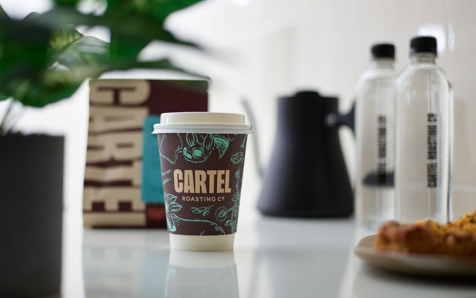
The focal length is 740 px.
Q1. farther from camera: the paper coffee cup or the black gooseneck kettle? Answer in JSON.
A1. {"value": "black gooseneck kettle"}

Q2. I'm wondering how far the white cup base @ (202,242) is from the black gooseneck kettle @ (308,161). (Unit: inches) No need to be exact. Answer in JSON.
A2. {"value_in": 12}

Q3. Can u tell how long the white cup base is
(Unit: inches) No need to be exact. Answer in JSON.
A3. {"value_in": 2}

